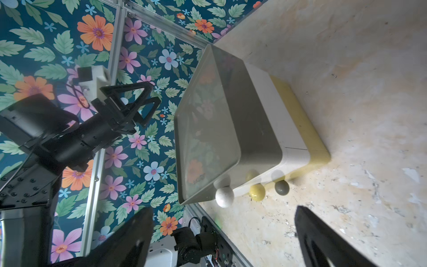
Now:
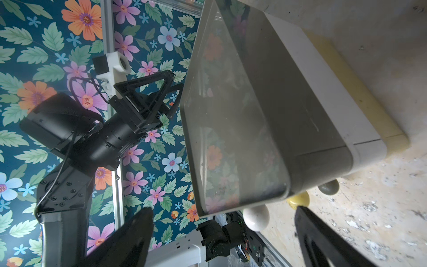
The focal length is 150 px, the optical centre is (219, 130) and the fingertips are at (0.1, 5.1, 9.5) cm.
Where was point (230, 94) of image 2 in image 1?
[214, 111]
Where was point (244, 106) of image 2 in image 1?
[222, 119]
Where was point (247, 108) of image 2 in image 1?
[223, 120]
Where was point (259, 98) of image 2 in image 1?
[231, 111]
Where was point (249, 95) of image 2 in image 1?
[225, 111]
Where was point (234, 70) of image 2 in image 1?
[219, 93]
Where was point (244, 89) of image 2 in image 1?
[223, 107]
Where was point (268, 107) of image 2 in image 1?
[234, 117]
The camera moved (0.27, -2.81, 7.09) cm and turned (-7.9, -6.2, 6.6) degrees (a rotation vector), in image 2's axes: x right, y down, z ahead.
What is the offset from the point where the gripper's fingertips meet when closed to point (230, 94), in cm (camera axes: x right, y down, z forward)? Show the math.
In image 1: (214, 111)
Lens distortion: small
With the camera's turn undone = (214, 111) rotated by (7.9, 6.2, -6.6) degrees = (227, 89)
Disparity in y = 89 - 94 = -5 px, too small to triangulate
Estimated depth ≈ 13.3 cm
Right of the camera ≈ 1.0 cm
Down from the camera ≈ -3.0 cm
From the fingertips = (right, down, depth) - fingertips = (1.0, -3.0, 13.3) - (0.1, 5.1, 9.5) = (0.9, -8.1, 3.8) cm
Would closing now pinch that exact spot? no
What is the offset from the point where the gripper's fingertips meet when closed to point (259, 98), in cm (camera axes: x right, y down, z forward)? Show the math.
In image 1: (231, 111)
Lens distortion: small
With the camera's turn undone = (231, 111) rotated by (7.9, 6.2, -6.6) degrees = (245, 87)
Disparity in x = 245 - 259 = -14 px
Pixels from centre = 245 - 219 = 26 px
Depth = (focal length × move right - pixels from centre × move ahead) / disparity = (150 × 0.27 - 26 × 7.09) / (-14) = (40.5 - 184.34) / (-14) = -143.84 / (-14) = 10.3 cm
Right of the camera = (x - centre x) × depth / focal length = (259 - 219) × 10.3 / 150 = 2.7 cm
Down from the camera = (y - centre y) × depth / focal length = (98 - 130) × 10.3 / 150 = -2.2 cm
From the fingertips = (right, down, depth) - fingertips = (2.7, -2.2, 10.3) - (0.1, 5.1, 9.5) = (2.6, -7.3, 0.8) cm
Would closing now pinch that exact spot? no
